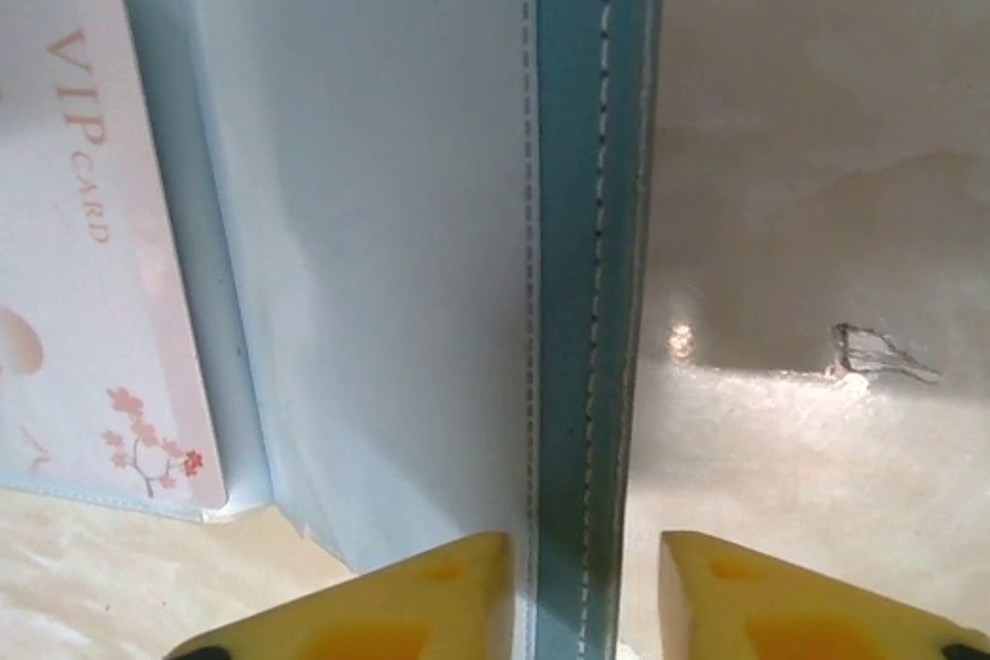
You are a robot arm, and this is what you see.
If the arm was aimed at the teal wallet @ (399, 86) but stopped at the pale pink credit card @ (91, 401), on which side of its target did it miss, left or right?
(A) right
(B) left
B

Going to the teal wallet @ (399, 86) after the pale pink credit card @ (91, 401), would the gripper head right or left?
(A) left
(B) right
B

